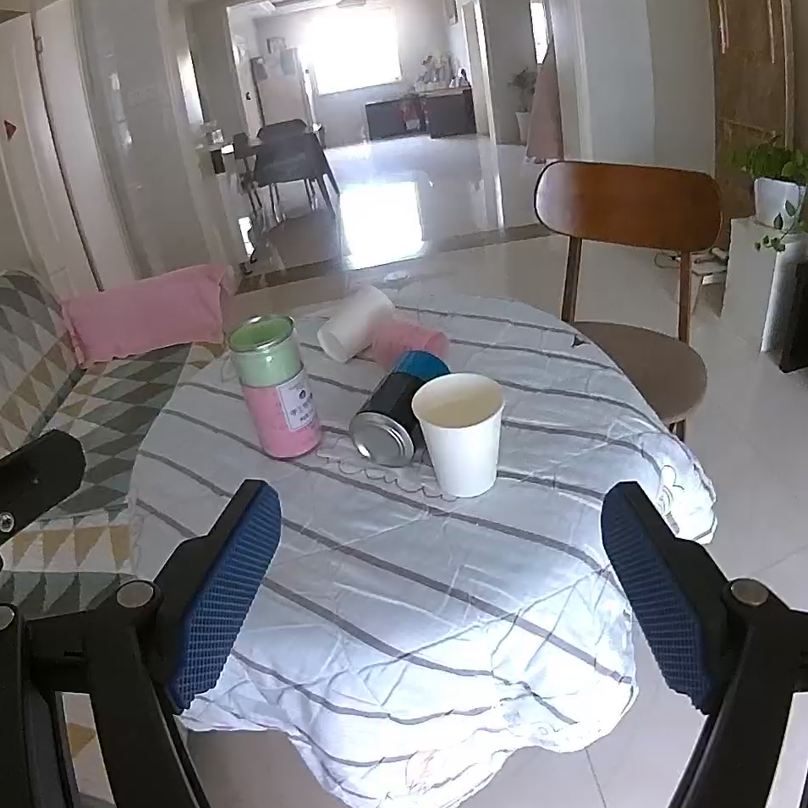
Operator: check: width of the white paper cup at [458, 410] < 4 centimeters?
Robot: No.
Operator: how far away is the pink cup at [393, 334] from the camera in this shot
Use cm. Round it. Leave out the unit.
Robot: 59
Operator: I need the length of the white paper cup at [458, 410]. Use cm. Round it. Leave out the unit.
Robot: 10
